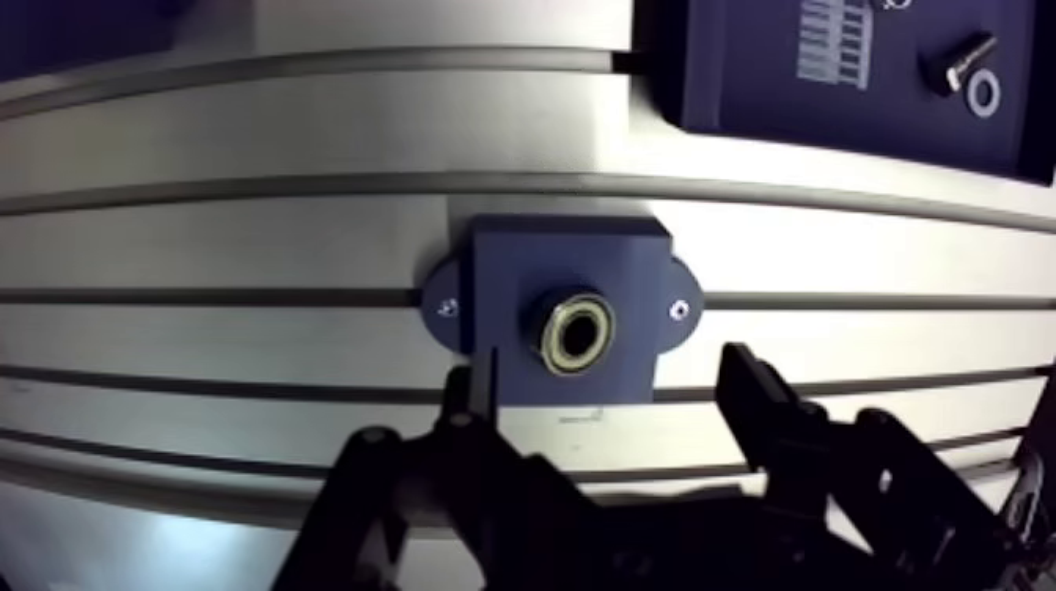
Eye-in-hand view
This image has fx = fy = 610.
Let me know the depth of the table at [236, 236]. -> Depth: 24.3cm.
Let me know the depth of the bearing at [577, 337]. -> Depth: 23.1cm.
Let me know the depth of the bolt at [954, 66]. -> Depth: 19.2cm.
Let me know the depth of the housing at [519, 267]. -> Depth: 22.5cm.
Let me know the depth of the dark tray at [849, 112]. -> Depth: 21.6cm.
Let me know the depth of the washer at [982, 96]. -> Depth: 20.9cm.
